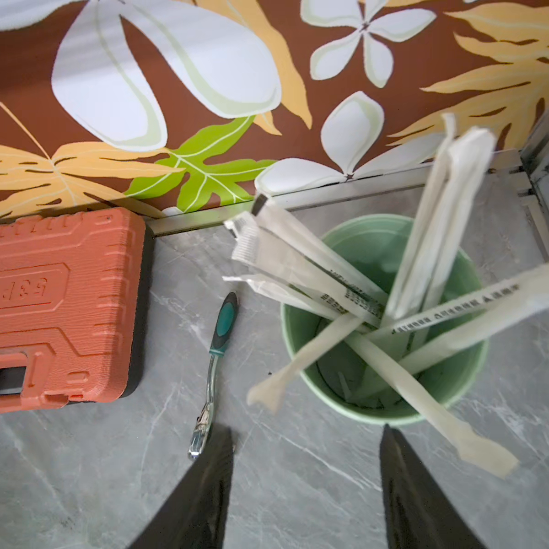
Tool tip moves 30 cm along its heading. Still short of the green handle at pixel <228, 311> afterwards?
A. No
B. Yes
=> A
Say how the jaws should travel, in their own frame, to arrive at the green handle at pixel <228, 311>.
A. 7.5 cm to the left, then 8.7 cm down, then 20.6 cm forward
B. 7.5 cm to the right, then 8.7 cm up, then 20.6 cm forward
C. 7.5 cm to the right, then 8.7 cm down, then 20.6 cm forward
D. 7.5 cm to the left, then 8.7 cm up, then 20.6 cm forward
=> A
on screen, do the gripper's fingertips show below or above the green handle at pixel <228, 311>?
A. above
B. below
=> B
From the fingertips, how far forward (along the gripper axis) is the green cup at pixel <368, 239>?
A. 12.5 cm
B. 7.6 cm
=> A
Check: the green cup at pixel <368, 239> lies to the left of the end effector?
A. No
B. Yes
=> A
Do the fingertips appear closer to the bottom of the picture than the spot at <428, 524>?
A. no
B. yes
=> A
